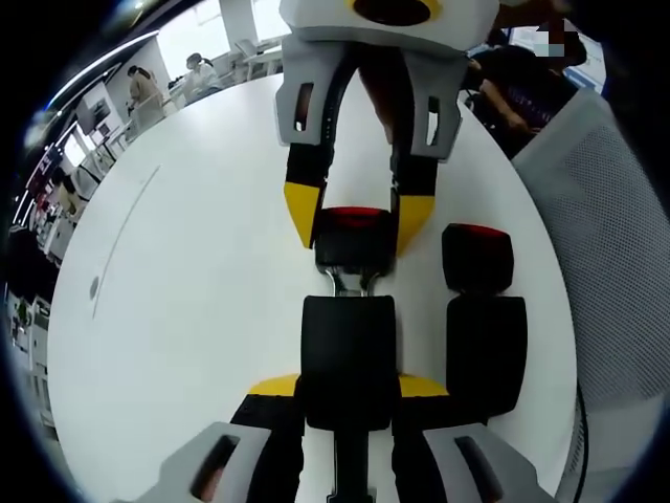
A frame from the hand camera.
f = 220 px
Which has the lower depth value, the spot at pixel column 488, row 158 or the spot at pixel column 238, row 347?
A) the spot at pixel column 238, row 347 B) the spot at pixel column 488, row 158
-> A) the spot at pixel column 238, row 347
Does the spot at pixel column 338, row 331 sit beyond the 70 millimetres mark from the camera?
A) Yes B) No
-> A) Yes
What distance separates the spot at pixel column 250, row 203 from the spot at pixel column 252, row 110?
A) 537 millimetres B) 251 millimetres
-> B) 251 millimetres
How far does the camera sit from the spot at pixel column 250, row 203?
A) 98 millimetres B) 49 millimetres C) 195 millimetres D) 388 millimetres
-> C) 195 millimetres
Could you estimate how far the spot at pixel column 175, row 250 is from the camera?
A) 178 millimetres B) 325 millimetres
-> A) 178 millimetres
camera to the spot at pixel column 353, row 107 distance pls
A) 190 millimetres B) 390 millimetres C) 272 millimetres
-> C) 272 millimetres
